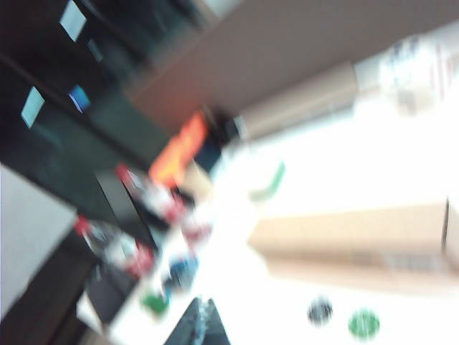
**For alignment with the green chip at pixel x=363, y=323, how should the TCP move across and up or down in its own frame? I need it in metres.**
Right: 0.149 metres / down: 0.248 metres.

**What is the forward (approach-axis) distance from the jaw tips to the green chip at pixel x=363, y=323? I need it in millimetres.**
Around 161 millimetres.

